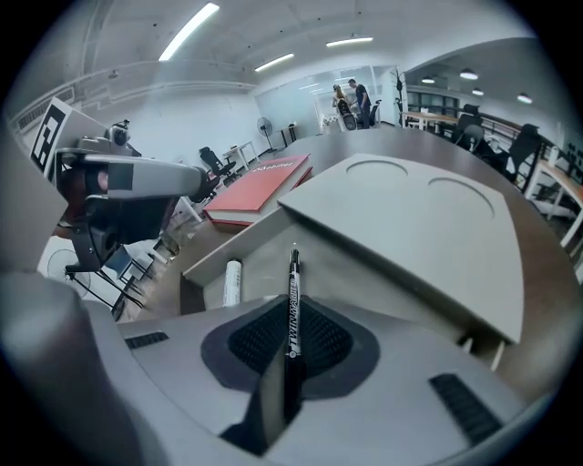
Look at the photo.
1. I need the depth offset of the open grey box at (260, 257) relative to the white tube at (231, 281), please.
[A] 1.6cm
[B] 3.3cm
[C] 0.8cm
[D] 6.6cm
B
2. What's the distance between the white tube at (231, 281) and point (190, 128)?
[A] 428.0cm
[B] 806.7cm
A
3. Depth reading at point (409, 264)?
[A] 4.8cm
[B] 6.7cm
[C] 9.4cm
B
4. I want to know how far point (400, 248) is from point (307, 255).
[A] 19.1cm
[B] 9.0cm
B
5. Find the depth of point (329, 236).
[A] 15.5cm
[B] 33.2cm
A
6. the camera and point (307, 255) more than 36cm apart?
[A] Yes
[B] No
B
